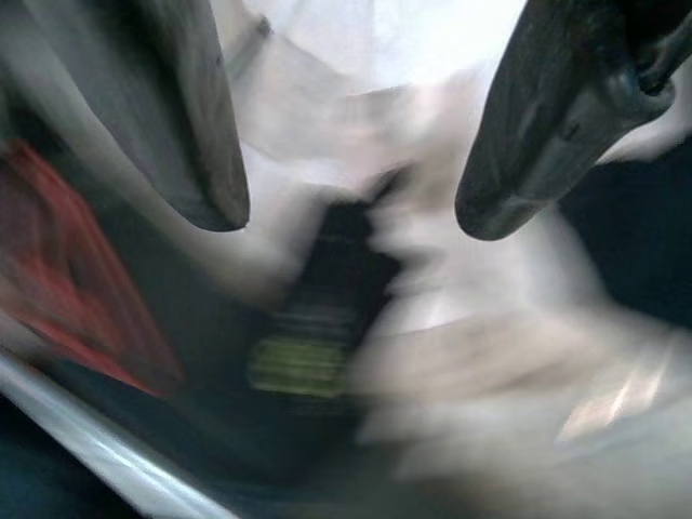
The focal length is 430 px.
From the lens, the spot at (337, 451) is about 91.7 cm away.
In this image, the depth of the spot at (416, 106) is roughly 92.7 cm.
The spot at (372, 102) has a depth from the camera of 96.4 cm.
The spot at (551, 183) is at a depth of 8.1 cm.
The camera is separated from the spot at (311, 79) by 99.8 cm.
